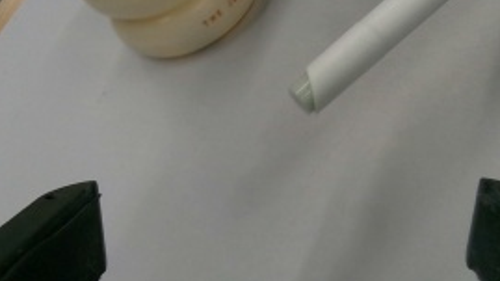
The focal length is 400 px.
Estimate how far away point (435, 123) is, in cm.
16.9
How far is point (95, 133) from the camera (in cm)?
25.3
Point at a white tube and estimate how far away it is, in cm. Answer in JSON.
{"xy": [341, 75], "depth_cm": 11.6}
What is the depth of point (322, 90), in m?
0.117
